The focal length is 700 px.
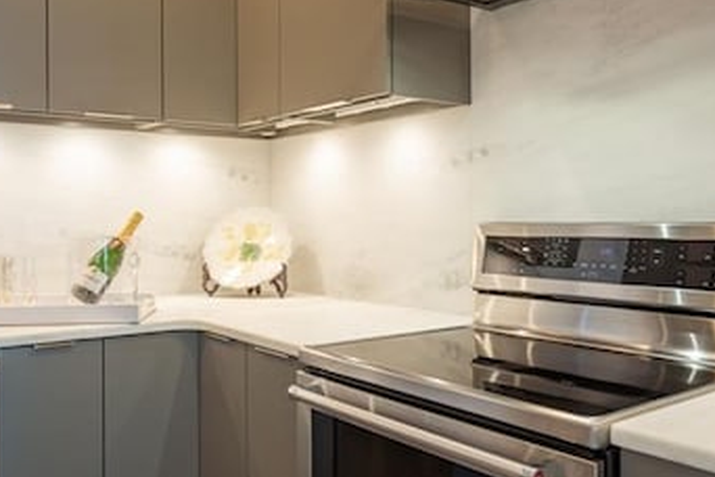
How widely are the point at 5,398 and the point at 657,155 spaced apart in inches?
65.7

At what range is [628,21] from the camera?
5.40 feet

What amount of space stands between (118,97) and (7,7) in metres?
0.40

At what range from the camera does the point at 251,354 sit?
1.80 m

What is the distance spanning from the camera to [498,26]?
1952mm

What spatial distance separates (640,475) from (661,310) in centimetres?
59

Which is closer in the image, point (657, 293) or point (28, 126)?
point (657, 293)

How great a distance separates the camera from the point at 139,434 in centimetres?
195

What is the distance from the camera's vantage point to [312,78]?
6.82 ft

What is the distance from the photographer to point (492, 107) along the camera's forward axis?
1969 mm

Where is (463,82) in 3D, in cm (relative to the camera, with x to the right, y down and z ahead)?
(30, -45, 201)

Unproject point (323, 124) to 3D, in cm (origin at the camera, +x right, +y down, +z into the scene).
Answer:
(-12, -41, 249)

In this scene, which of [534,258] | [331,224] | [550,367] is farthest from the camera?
[331,224]

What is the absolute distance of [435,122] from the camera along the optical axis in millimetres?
2130

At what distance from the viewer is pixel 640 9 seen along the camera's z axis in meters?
1.62

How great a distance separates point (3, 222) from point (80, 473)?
909mm

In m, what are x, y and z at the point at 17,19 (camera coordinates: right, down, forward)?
(-1.00, -0.64, 2.01)

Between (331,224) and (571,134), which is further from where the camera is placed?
(331,224)

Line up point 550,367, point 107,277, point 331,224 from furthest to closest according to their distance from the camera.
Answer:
point 331,224
point 107,277
point 550,367

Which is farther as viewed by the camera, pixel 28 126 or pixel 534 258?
pixel 28 126

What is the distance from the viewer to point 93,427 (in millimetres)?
1874

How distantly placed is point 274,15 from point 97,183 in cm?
87

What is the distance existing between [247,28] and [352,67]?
638 mm
